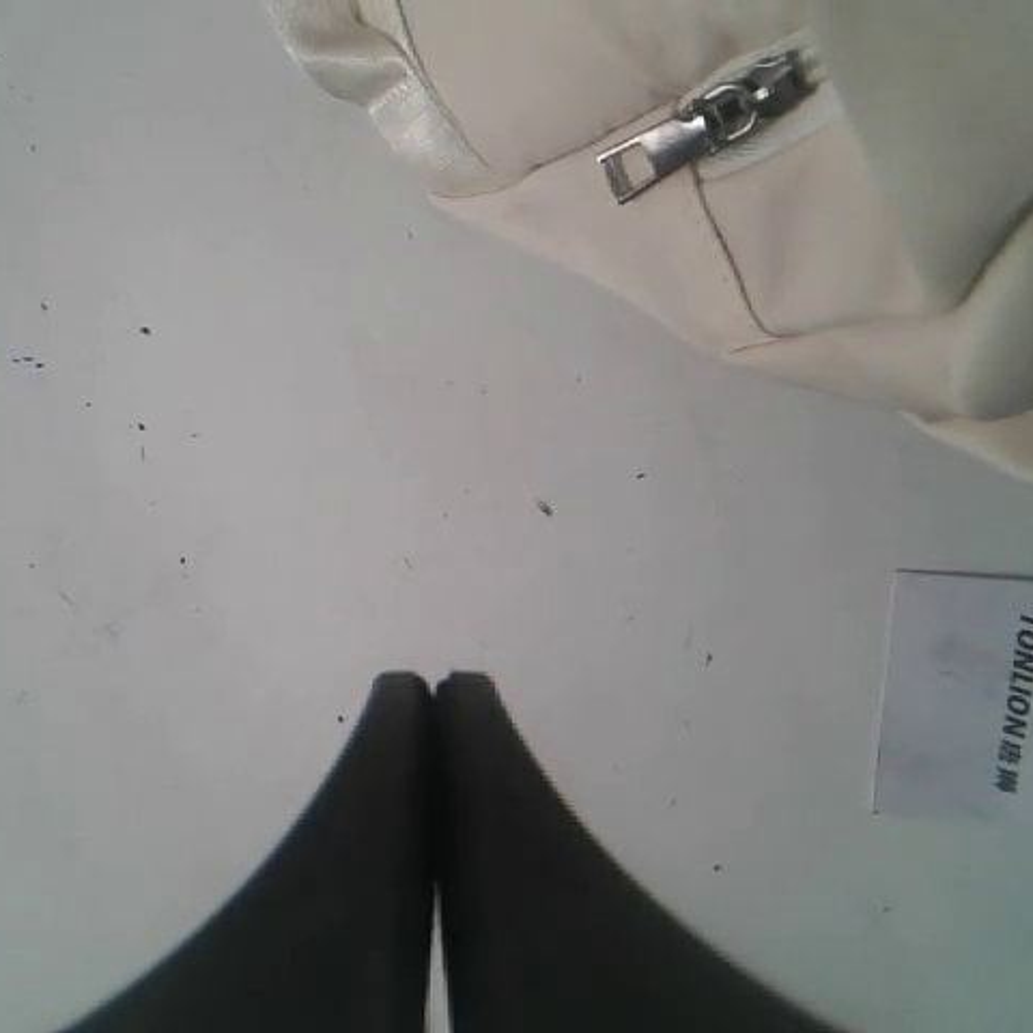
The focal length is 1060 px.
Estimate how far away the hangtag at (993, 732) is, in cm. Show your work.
True size ≈ 6.8 cm
Endpoints: (988, 820), (1003, 575)
Apparent size = sqrt((1003 - 988)^2 + (820 - 575)^2) = 245 px
Depth = focal length * true size / apparent size = 1060 * 6.8 / 245 = 29.4 cm
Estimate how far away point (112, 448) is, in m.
0.30
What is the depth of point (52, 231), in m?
0.29
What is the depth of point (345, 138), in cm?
27.8
